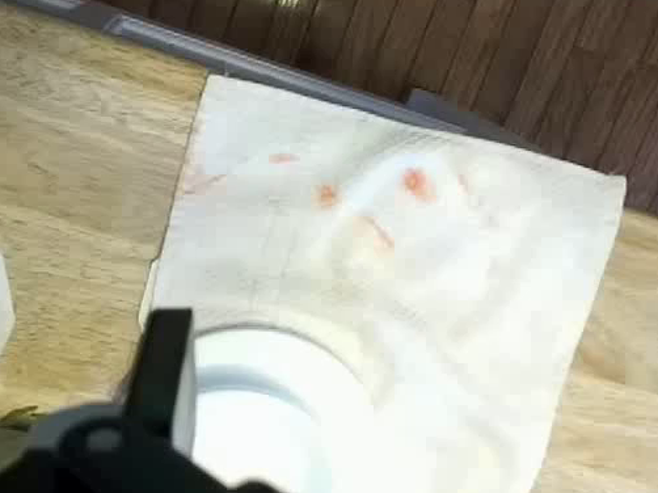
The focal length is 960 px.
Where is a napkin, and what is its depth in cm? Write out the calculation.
Pixel: (376, 235)
Endpoints: (156, 269), (563, 379)
Apparent size = √((563 - 156)² + (379 - 269)²) = 422 px
Physical size ≈ 26.9 cm
Distance = focal length × physical size / apparent size = 960 × 26.9 / 422 = 61.2 cm
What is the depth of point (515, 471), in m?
0.64
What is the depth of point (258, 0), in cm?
145.1
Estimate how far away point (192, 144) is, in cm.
56.7
